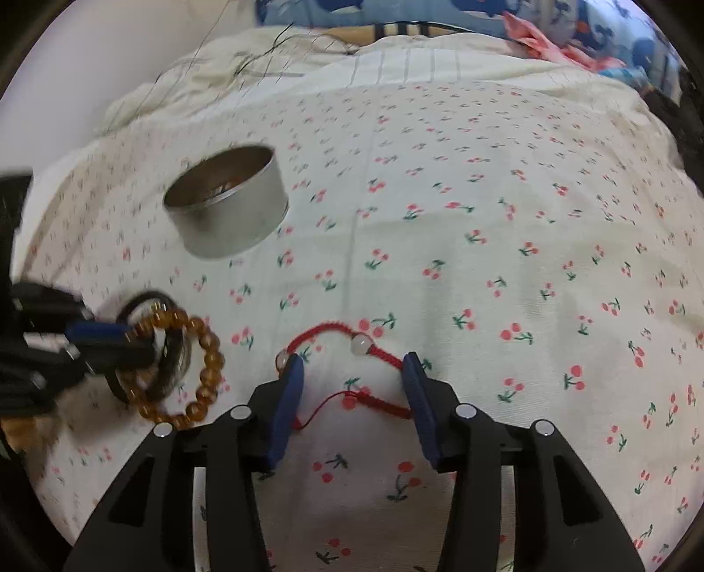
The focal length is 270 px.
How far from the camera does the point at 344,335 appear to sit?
0.135 meters

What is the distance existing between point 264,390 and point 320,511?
5.8cm

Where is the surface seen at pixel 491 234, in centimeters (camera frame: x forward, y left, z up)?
(14.4, -8.3, 3.7)

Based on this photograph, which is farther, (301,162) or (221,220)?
(301,162)

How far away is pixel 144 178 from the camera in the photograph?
29.4cm

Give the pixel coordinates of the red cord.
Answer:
[348,352]

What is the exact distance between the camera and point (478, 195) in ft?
0.531

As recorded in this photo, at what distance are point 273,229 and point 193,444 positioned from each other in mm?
156

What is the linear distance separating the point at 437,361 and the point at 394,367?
20 mm

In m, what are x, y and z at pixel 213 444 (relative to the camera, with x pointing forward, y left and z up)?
(0.060, 0.039, -0.042)

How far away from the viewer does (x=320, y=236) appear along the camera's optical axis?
17.0 cm

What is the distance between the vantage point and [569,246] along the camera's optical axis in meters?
0.131

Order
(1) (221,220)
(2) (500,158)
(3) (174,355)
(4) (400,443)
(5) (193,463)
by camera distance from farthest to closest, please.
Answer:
(2) (500,158)
(1) (221,220)
(3) (174,355)
(4) (400,443)
(5) (193,463)

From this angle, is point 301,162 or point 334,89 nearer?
point 301,162

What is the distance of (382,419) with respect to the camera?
0.107 m

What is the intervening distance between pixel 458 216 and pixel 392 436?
12.9 centimetres

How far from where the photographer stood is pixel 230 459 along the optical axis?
0.184 feet

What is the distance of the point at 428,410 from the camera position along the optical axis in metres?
0.080
